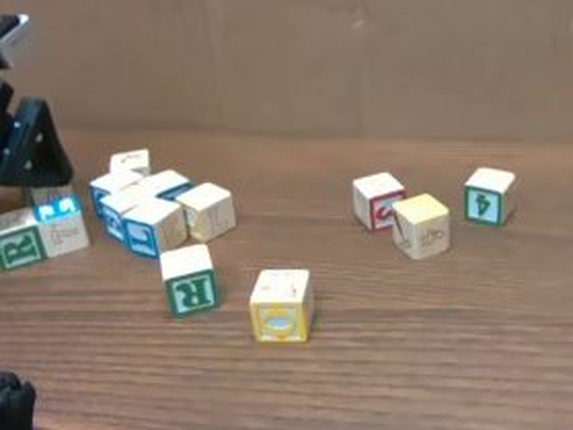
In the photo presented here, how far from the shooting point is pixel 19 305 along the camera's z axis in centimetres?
46.6

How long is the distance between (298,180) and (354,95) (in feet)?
0.36

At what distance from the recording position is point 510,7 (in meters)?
0.54

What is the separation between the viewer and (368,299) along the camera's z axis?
0.42 metres

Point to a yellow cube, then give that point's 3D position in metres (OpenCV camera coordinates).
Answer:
(280, 303), at (-0.002, 0.049, 0.380)

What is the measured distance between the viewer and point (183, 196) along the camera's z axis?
0.51 metres

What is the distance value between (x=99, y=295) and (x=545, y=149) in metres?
0.39

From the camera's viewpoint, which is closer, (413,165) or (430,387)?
(430,387)

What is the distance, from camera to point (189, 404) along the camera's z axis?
363 mm

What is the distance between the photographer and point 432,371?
0.36 m

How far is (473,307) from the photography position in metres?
0.40

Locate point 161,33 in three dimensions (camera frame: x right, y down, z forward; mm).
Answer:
(-121, -179, 669)

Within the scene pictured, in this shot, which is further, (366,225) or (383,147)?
(383,147)

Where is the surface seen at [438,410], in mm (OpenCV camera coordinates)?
(77, 97, 332)

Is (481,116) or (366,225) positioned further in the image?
(481,116)

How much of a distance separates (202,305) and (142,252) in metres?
0.09

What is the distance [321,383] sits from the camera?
361 mm

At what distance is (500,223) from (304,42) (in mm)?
263
